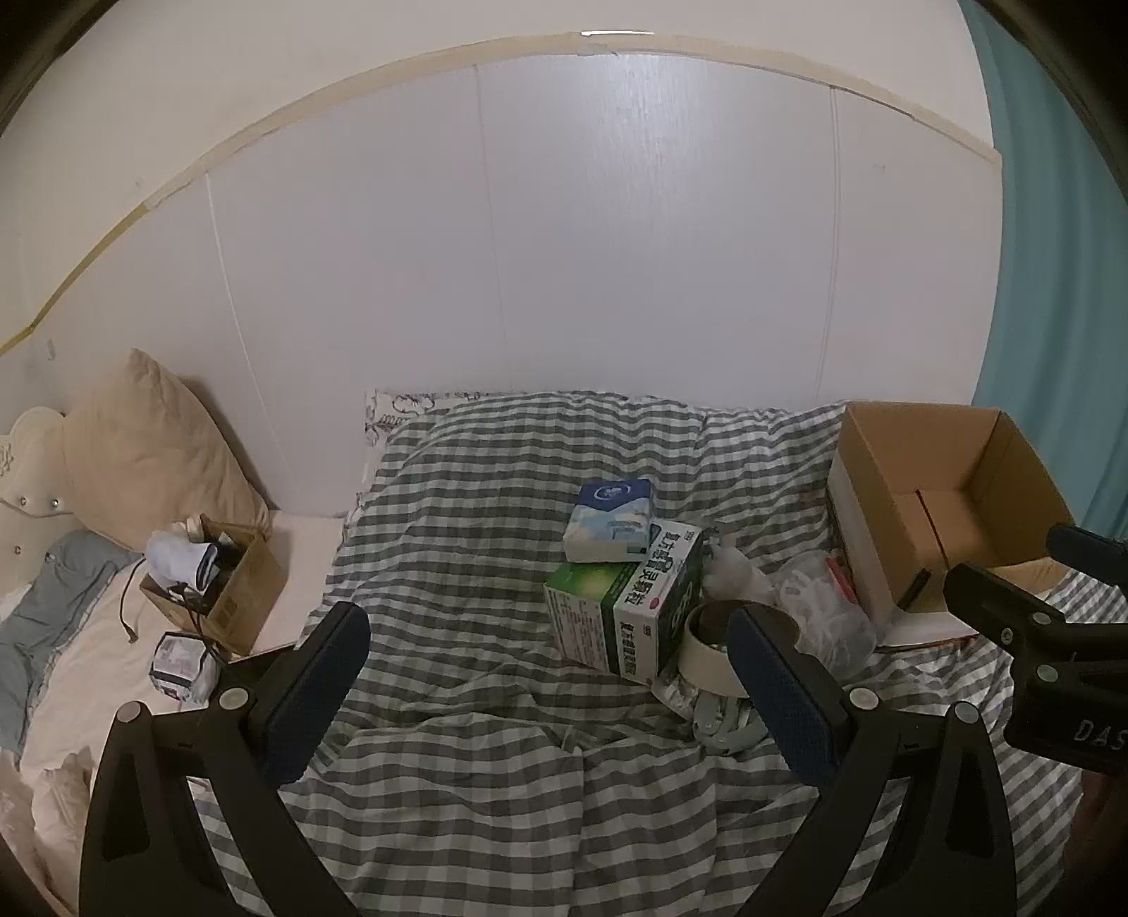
To grasp the tissue pack @ (608, 527), what opening width is needed?
A: 5 centimetres
B: 7 centimetres
A: 5 centimetres
In this picture, how far from the camera is the tissue pack @ (608, 527)?
A: 38 centimetres
B: 26 centimetres
B: 26 centimetres
Find the distance between the grey-and-white checked bedspread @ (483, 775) and the camera.
A: 34 centimetres
B: 19 centimetres
C: 61 centimetres
D: 109 centimetres
B: 19 centimetres
